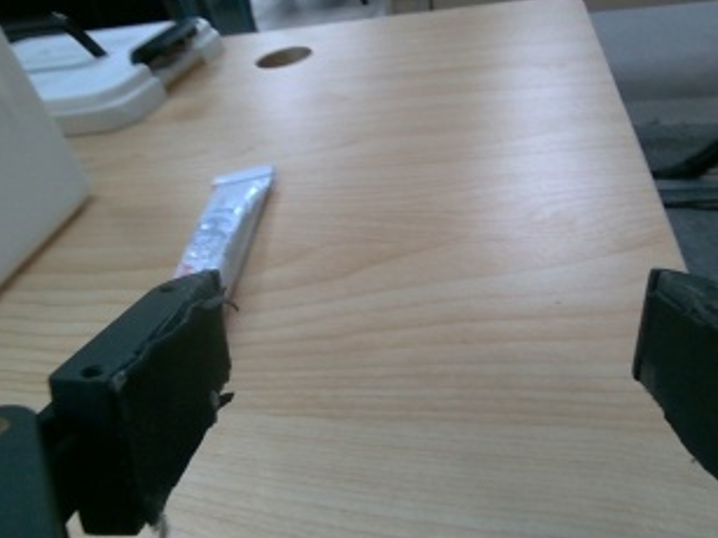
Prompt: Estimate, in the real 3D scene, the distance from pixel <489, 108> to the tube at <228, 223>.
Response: around 167 millimetres

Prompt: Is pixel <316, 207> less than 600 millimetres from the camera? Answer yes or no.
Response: yes

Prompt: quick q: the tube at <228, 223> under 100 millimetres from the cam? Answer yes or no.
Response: no

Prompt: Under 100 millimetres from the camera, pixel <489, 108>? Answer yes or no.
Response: no

